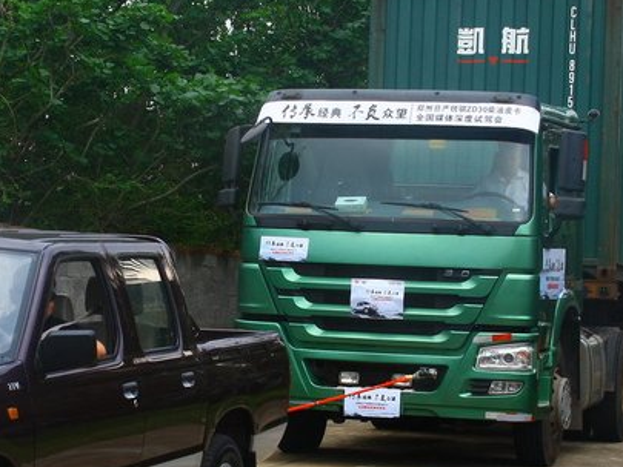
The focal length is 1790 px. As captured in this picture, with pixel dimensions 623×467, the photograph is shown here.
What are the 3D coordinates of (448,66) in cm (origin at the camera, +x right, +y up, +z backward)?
(120, 147, -1595)

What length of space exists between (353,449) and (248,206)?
9.57ft

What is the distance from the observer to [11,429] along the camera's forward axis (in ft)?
22.1

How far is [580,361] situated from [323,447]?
7.76ft

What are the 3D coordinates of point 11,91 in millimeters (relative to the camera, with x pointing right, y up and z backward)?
(-3487, 1661, -20651)

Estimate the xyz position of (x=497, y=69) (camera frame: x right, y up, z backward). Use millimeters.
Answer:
(1615, 1426, -15820)

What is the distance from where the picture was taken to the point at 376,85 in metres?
15.8

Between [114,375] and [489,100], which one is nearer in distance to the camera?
[114,375]

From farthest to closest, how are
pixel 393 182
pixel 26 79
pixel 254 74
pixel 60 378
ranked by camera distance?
pixel 254 74, pixel 26 79, pixel 393 182, pixel 60 378

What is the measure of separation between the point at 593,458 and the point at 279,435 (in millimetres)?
6643

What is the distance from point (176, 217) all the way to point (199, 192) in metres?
0.44

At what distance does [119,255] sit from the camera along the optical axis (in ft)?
27.1

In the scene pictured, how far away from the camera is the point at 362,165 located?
13.9 metres

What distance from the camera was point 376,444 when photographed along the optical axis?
16.4 metres

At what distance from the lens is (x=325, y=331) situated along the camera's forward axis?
1393cm

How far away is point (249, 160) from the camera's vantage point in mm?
14247

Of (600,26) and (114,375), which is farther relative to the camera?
(600,26)

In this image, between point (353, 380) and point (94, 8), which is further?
point (94, 8)

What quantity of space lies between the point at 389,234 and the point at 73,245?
6.01m

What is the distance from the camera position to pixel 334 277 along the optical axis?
45.3 feet

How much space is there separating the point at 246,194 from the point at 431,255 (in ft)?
5.43

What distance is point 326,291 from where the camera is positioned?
544 inches

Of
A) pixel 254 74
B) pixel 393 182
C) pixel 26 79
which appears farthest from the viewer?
pixel 254 74
